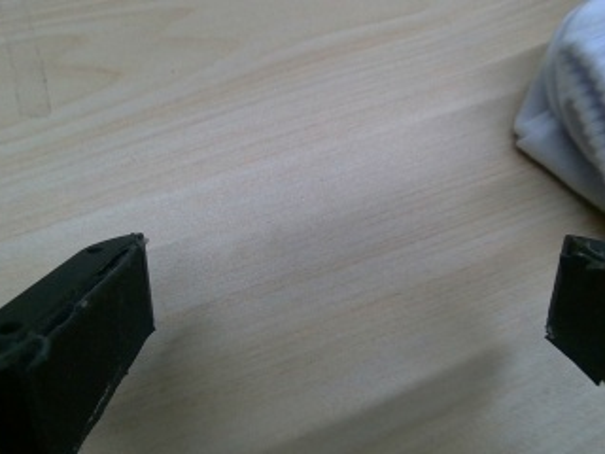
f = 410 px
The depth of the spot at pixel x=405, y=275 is 13.0 centimetres.
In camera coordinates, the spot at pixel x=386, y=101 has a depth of 15.3 centimetres.
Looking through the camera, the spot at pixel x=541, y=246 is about 13.6 centimetres away.
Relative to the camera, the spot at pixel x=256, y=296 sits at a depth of 12.7 centimetres.
